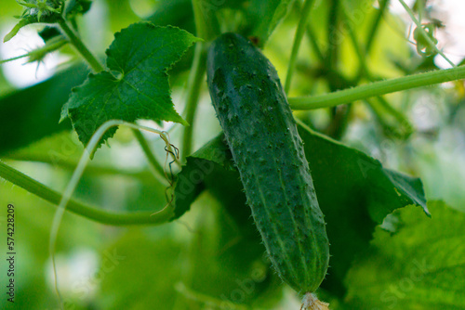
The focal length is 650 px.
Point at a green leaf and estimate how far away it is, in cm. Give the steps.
Pixel: (333, 185)
Endpoints: (182, 172), (426, 211)
Size in the image = sqrt((426 - 182)^2 + (211 - 172)^2) = 247 px
Real size: about 12.1 cm
Depth = focal length * real size / size in the image = 650 * 12.1 / 247 = 31.8 cm
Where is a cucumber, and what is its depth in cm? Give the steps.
Pixel: (269, 160)
Endpoints: (226, 33), (313, 290)
Size in the image = sqrt((313 - 226)^2 + (290 - 33)^2) = 271 px
Real size: about 11.2 cm
Depth = focal length * real size / size in the image = 650 * 11.2 / 271 = 26.9 cm
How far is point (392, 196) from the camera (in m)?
0.302
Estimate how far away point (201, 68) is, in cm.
33.9
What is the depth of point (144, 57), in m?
0.276
